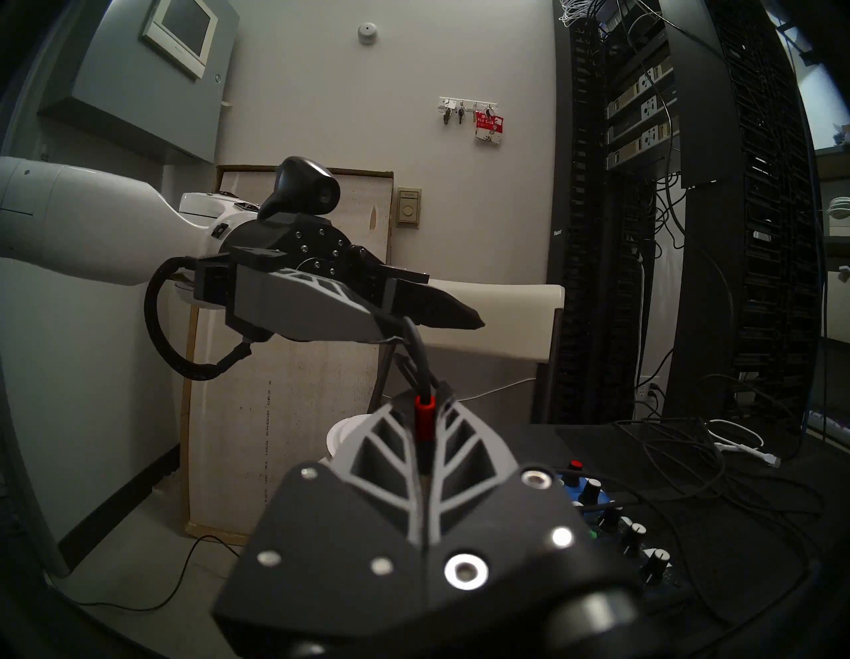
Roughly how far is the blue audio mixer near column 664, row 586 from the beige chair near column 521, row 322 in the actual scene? The estimated distance from the beige chair near column 521, row 322 to the blue audio mixer near column 664, row 586 is 75.0cm.
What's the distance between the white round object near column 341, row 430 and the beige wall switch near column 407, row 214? The white round object near column 341, row 430 and the beige wall switch near column 407, row 214 are 75.5cm apart.
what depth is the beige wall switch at From the lens, the beige wall switch is about 113.3cm away.
